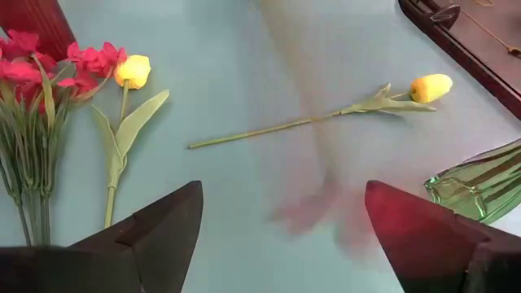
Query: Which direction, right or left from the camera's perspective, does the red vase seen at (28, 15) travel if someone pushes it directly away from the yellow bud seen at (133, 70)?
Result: left
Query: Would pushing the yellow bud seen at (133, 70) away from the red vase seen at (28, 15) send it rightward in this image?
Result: yes
